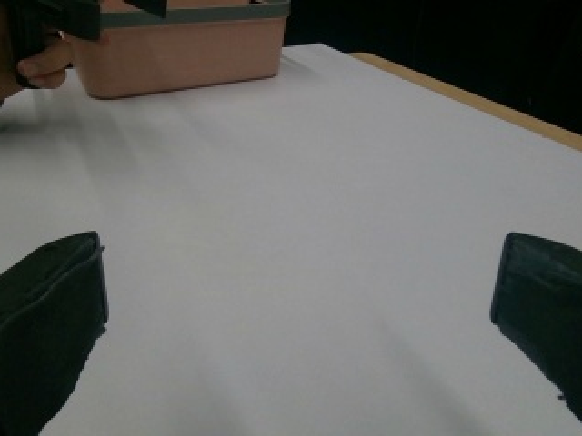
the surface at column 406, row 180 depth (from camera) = 33.0 cm.
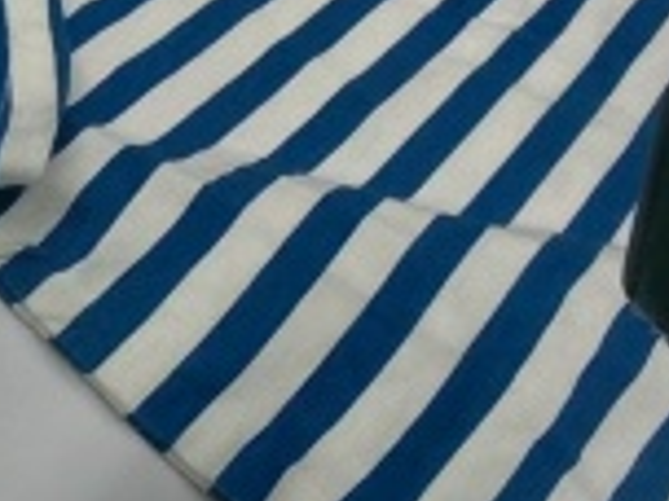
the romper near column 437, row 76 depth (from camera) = 23.5 cm.
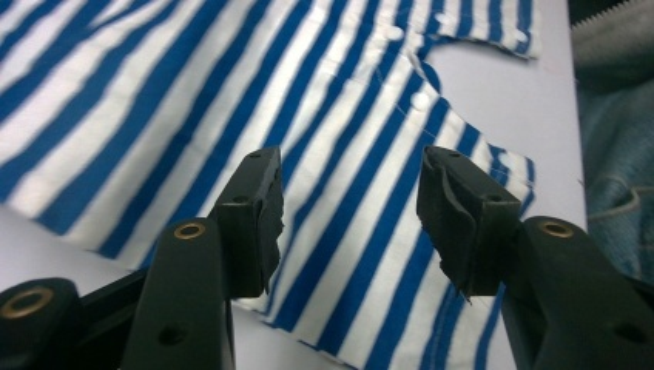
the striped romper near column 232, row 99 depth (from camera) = 15.9 cm.
